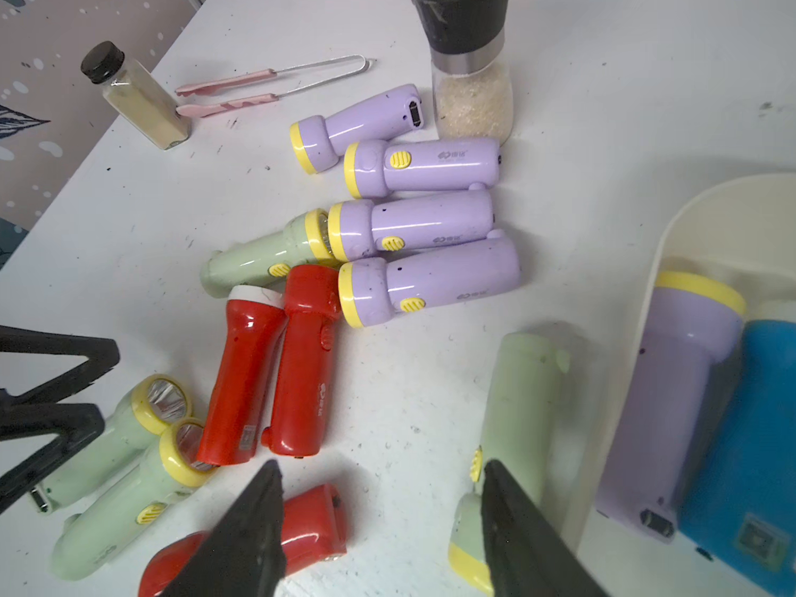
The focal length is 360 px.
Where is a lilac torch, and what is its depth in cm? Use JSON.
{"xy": [676, 389], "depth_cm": 17.4}
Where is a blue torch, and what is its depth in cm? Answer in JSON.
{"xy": [780, 445], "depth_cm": 15.7}
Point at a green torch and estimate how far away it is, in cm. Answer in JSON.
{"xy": [521, 400], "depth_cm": 19.5}
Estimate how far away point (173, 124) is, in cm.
42.7
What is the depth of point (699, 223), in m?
0.182
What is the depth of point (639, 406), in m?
0.177
